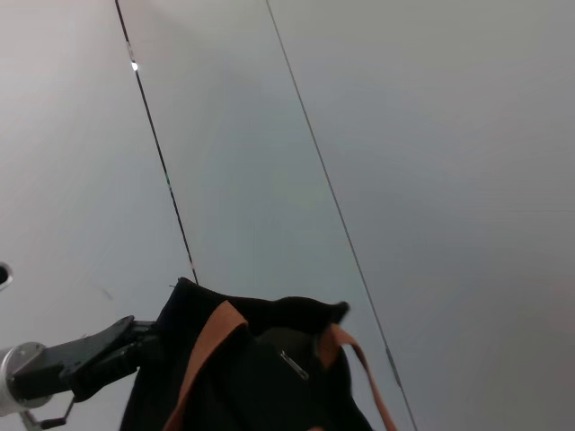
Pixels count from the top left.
Which is the far one, the spot at pixel (499, 58) or the spot at pixel (57, 157)?
A) the spot at pixel (499, 58)
B) the spot at pixel (57, 157)
B
What's the distance from my viewpoint to the spot at pixel (119, 216)?
A) 137 cm
B) 87 cm
C) 214 cm
D) 335 cm
B
Let me know the depth of the spot at pixel (55, 42).
A) 81 cm
B) 45 cm
A
How far is the spot at pixel (57, 157) from the spot at pixel (28, 173)?
A) 3 cm
B) 8 cm
C) 5 cm
C
